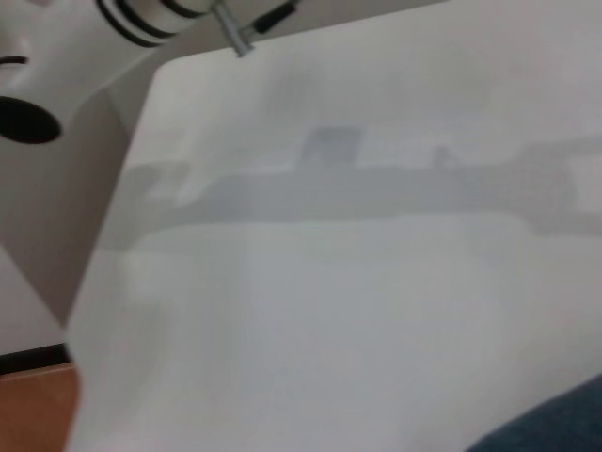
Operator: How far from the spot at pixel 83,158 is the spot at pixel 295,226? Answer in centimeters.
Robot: Approx. 128.8 cm.
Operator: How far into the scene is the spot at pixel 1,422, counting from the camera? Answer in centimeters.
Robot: Approx. 128.1 cm.
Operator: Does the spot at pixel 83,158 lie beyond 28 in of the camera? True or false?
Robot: True.
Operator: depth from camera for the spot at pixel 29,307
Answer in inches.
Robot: Approx. 49.6 in.
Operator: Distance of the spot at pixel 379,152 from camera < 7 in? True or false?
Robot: False.
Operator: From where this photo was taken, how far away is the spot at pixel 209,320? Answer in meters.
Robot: Approx. 0.339 m.
